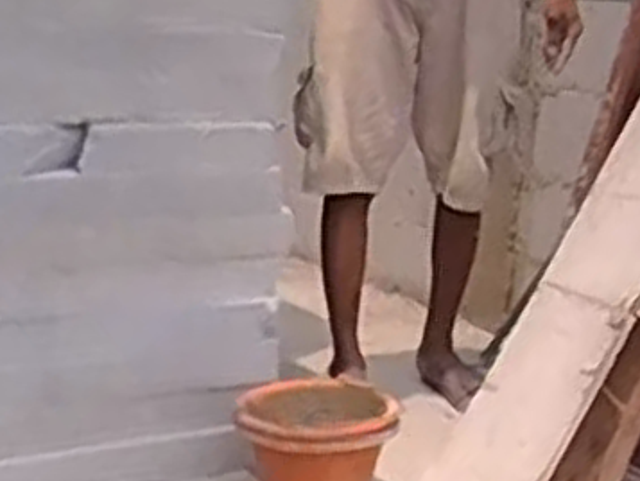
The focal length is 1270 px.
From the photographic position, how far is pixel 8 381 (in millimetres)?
1969

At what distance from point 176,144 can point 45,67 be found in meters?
0.25

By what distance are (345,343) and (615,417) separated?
34.75 inches

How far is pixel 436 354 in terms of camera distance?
265.4 centimetres

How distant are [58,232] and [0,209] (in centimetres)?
9.6

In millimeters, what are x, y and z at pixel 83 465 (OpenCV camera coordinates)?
(-376, 358, 2029)

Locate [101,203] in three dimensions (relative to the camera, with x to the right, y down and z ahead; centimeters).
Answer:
(-34.1, -5.7, 201.0)

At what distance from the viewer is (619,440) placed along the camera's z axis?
1.79 meters

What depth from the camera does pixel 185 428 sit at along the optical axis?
6.772ft

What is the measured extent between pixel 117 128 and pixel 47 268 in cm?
24.3

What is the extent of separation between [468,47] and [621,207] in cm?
65.0

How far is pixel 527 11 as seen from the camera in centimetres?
251.9

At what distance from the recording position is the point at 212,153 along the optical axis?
2102 mm

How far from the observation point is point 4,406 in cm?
198.0

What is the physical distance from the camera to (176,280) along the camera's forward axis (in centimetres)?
208.2

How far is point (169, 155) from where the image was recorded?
2.06m

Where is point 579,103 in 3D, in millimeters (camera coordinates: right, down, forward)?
(562, -297, 2721)
